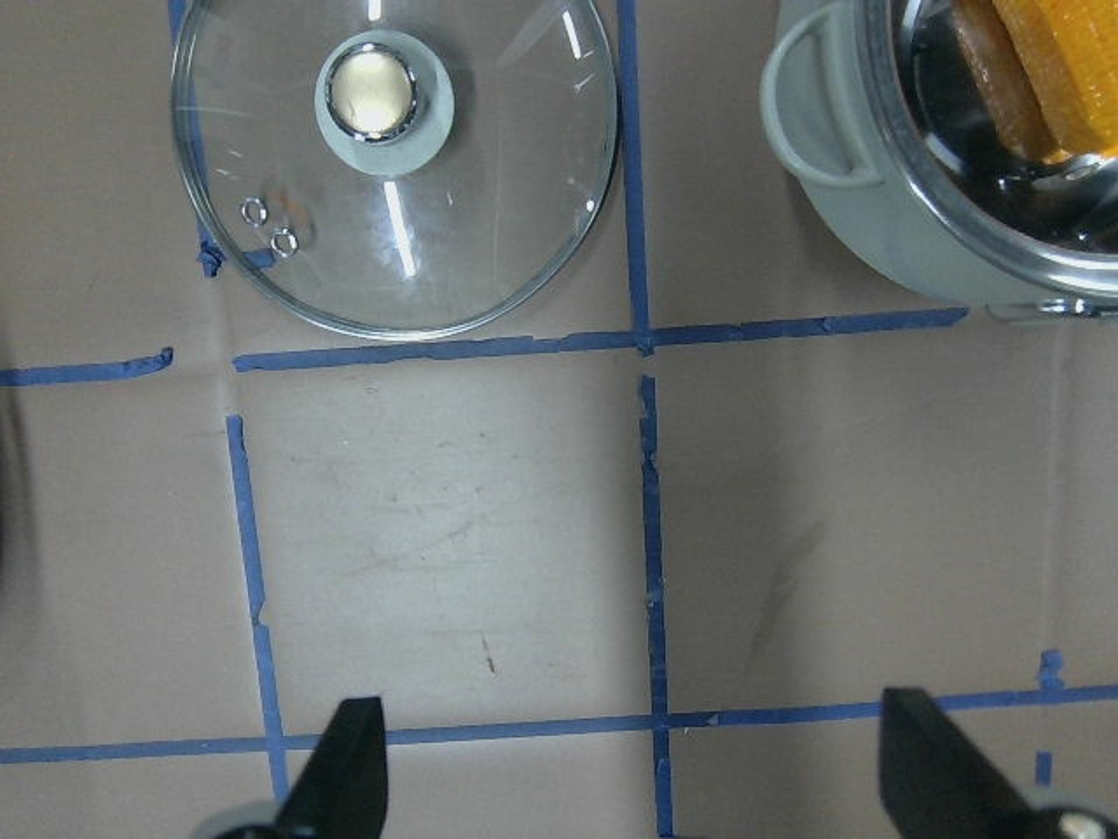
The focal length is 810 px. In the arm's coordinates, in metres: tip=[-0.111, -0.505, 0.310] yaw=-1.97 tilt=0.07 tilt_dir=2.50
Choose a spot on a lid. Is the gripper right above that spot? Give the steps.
Lid: at (397, 161)
Going straight down, the gripper lands at: (594, 430)
Gap right in the image ≈ -0.103 m
Gap up in the image ≈ 0.149 m
Image right, in the arm's axes = (cos(yaw), sin(yaw)) = (cos(-1.97), sin(-1.97)) = (-0.389, -0.921)
Image up, in the arm's axes = (-sin(yaw), cos(yaw)) = (0.921, -0.389)
Move = gap right × image right + gap up × image up = -0.103 × (-0.389, -0.921) + 0.149 × (0.921, -0.389) = (0.177, 0.037) m
New position = tip + move = (-0.111, -0.505) + (0.177, 0.037) = (0.066, -0.468) m
Distance to move = √(0.177² + 0.037²) = 0.181 m
Lined up (within 0.02 m)? 0.181 ≥ 0.02, so no
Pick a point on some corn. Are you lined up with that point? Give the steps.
Corn: at (1066, 39)
Going straight down, the gripper lands at: (594, 430)
Gap right in the image ≈ 0.204 m
Gap up in the image ≈ 0.187 m
Image right, in the arm's axes = (cos(yaw), sin(yaw)) = (cos(-1.97), sin(-1.97)) = (-0.389, -0.921)
Image up, in the arm's axes = (-sin(yaw), cos(yaw)) = (0.921, -0.389)
Move = gap right × image right + gap up × image up = 0.204 × (-0.389, -0.921) + 0.187 × (0.921, -0.389) = (0.093, -0.261) m
New position = tip + move = (-0.111, -0.505) + (0.093, -0.261) = (-0.018, -0.766) m
Distance to move = √(0.093² + (-0.261)²) = 0.277 m
Lined up (within 0.02 m)? 0.277 ≥ 0.02, so no
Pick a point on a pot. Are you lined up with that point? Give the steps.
Pot: at (876, 117)
Going straight down, the gripper lands at: (594, 430)
Gap right in the image ≈ 0.106 m
Gap up in the image ≈ 0.146 m
Image right, in the arm's axes = (cos(yaw), sin(yaw)) = (cos(-1.97), sin(-1.97)) = (-0.389, -0.921)
Image up, in the arm's axes = (-sin(yaw), cos(yaw)) = (0.921, -0.389)
Move = gap right × image right + gap up × image up = 0.106 × (-0.389, -0.921) + 0.146 × (0.921, -0.389) = (0.093, -0.154) m
New position = tip + move = (-0.111, -0.505) + (0.093, -0.154) = (-0.018, -0.659) m
Distance to move = √(0.093² + (-0.154)²) = 0.180 m
Lined up (within 0.02 m)? 0.180 ≥ 0.02, so no
